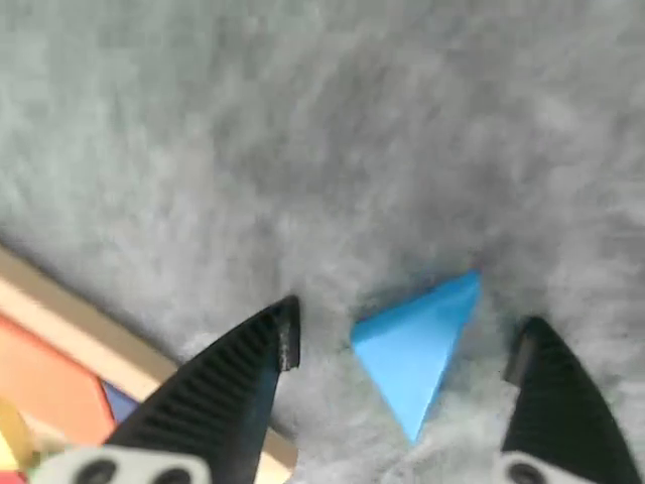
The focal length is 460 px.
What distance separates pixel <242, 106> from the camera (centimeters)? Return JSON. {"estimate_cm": 10.3}
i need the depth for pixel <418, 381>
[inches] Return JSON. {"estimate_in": 4.5}
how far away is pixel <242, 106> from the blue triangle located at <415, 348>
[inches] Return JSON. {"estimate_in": 2.7}
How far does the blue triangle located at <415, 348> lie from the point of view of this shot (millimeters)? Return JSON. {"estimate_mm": 110}
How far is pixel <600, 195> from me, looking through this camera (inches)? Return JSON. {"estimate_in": 3.9}
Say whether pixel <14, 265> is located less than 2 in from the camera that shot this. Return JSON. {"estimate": false}
